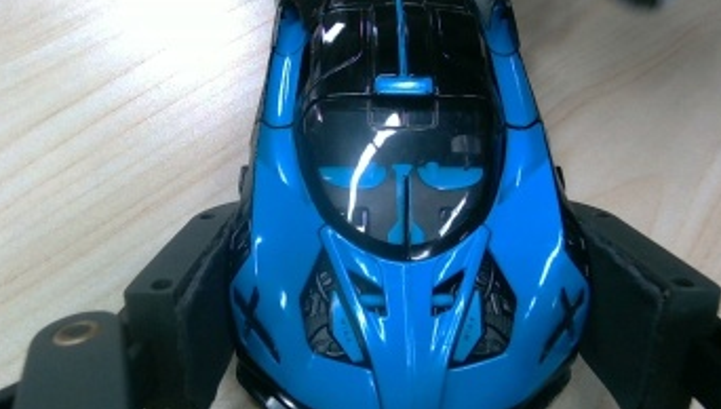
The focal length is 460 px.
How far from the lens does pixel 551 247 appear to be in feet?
0.25

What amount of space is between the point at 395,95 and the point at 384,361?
4.6cm

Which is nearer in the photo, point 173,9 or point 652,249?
point 652,249

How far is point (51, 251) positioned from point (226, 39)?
8.3 centimetres

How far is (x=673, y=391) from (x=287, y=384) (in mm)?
57

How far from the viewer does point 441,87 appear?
0.275 ft

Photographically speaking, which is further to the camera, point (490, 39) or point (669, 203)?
point (669, 203)

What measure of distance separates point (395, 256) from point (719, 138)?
115mm

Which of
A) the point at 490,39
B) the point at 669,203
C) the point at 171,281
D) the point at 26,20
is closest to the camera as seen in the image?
the point at 171,281

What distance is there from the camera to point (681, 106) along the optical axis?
136mm

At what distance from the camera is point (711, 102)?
138 mm

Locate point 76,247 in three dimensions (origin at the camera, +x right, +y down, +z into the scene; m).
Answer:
(-0.070, 0.011, 0.111)

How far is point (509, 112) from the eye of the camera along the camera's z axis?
0.09 m

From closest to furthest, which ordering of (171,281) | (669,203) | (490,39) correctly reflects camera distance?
(171,281), (490,39), (669,203)

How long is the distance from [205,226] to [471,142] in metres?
0.05

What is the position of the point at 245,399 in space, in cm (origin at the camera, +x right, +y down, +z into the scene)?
(-2.3, 4.0, 9.3)

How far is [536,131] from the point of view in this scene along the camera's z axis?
0.289 ft

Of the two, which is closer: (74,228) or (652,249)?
(652,249)

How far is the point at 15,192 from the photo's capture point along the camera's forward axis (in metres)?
0.12

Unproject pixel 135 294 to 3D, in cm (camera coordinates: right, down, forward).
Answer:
(-3.1, 1.2, 6.2)

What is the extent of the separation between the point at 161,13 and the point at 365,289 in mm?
133

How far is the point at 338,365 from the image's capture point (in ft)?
0.24

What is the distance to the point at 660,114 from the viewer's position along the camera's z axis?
0.442ft
